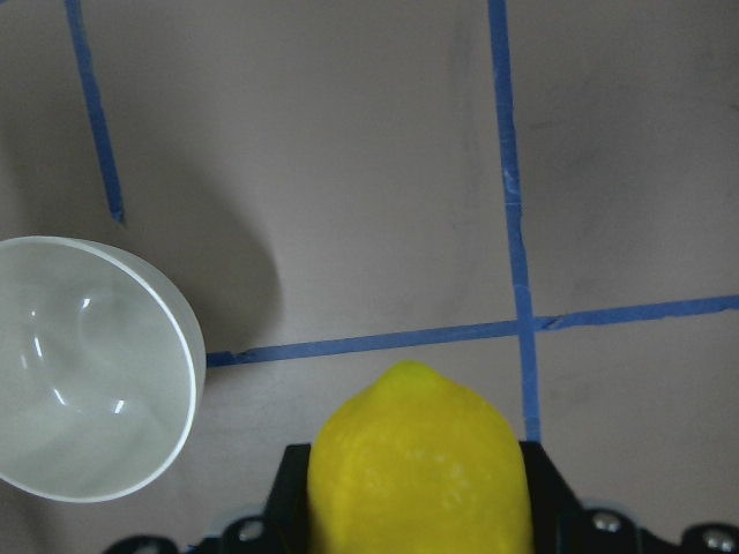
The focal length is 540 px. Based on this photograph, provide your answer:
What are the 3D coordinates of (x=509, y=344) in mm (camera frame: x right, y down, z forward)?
(88, 43, 341)

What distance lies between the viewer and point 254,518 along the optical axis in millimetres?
114

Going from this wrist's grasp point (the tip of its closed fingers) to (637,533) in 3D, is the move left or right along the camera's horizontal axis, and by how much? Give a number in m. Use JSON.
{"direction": "right", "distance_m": 0.041}

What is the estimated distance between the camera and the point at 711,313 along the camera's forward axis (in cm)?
33.0

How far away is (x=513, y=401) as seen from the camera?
1.147 feet

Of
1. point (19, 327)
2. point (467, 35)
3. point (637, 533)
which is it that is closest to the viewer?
point (637, 533)

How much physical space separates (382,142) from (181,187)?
0.418 ft

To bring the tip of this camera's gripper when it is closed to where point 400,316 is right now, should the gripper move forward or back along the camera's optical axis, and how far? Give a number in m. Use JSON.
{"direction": "forward", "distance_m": 0.182}

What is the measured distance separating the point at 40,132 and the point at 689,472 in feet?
1.541

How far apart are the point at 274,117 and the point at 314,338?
0.140 metres

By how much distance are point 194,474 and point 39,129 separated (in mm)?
249

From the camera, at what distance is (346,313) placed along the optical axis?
344 millimetres

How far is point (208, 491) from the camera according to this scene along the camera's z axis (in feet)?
1.243

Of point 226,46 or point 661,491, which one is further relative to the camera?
point 661,491

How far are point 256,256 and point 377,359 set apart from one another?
0.333 ft

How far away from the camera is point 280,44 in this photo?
1.022 ft

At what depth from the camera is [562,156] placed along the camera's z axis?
12.41 inches

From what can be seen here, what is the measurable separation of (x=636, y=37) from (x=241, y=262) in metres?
0.266

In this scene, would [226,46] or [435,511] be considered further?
[226,46]

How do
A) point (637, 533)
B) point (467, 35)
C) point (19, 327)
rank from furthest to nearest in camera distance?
point (19, 327), point (467, 35), point (637, 533)

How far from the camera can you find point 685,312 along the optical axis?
1.084ft

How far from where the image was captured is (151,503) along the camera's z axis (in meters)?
0.385

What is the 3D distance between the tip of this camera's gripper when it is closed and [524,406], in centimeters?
21.1

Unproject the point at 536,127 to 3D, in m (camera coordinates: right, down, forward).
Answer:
(0.096, -0.087, 0.313)

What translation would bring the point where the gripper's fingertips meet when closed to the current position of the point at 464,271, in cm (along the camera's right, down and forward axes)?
(4.6, -6.1, 17.3)

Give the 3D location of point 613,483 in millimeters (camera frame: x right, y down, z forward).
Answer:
(161, 138, 358)
